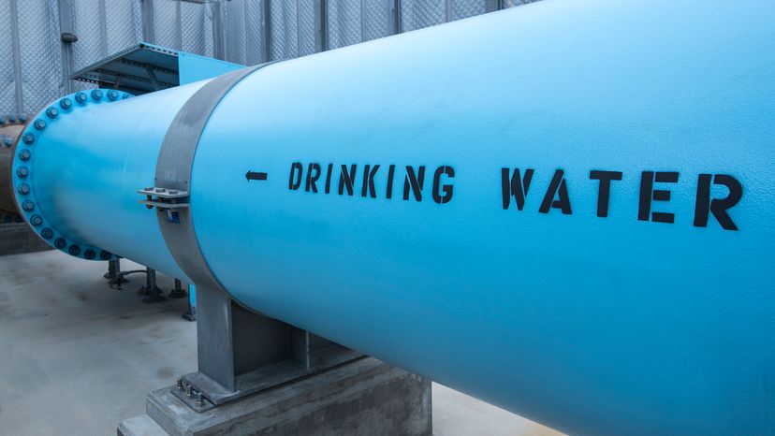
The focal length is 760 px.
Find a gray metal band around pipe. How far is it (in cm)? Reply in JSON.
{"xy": [182, 172], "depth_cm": 296.2}
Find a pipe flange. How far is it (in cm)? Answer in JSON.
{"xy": [27, 171], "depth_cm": 485.4}
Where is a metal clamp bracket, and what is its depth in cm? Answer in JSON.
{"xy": [166, 201], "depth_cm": 298.2}
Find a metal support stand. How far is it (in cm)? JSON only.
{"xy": [250, 353], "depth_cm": 338.1}
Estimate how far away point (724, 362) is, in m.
1.731
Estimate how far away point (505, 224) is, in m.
1.954
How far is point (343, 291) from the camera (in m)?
2.387
